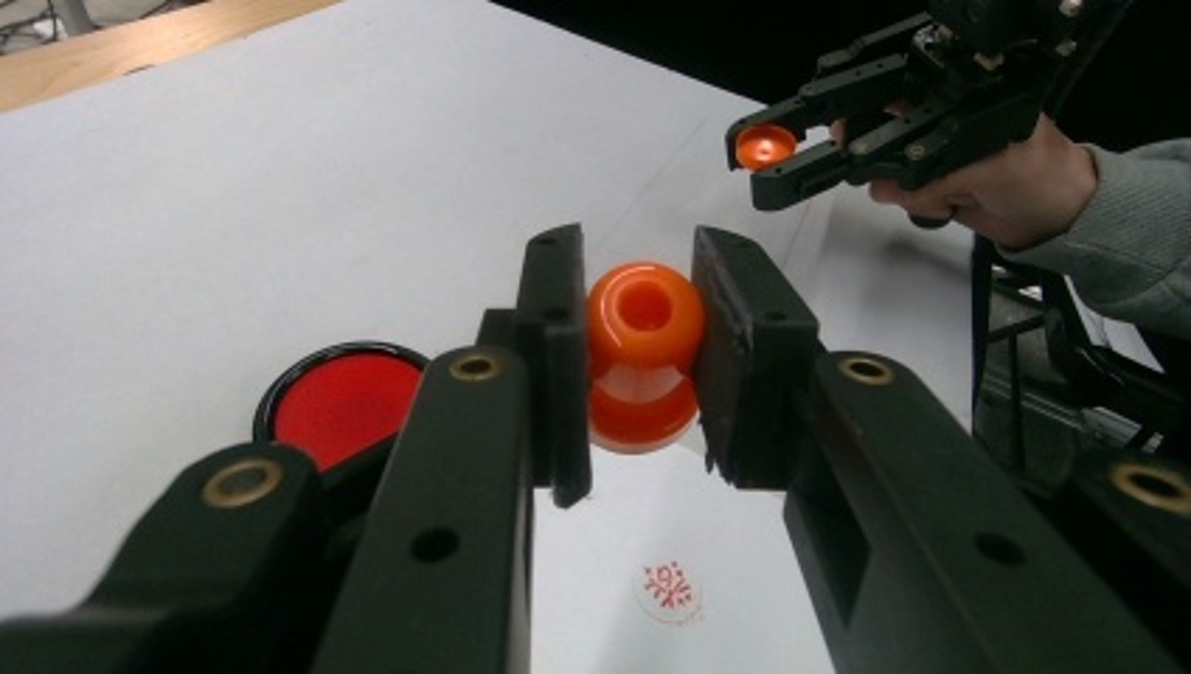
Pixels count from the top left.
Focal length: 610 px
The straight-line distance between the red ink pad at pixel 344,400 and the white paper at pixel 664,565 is 12.7 cm.
